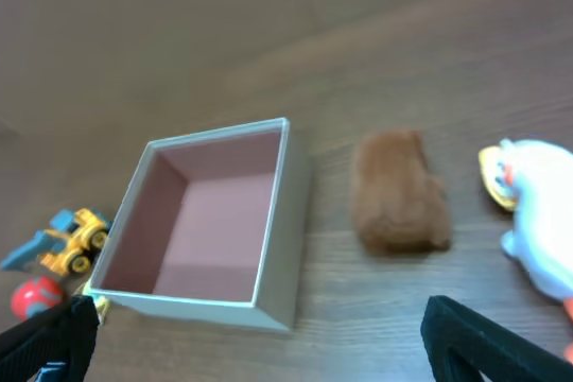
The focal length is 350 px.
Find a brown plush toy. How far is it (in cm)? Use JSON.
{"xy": [400, 210], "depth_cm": 28.3}
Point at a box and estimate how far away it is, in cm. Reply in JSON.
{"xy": [200, 259], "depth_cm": 42.0}
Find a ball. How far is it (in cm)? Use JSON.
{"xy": [37, 295], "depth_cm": 44.6}
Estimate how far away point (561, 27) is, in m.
0.383
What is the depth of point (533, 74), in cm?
36.7
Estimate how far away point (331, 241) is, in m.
0.363
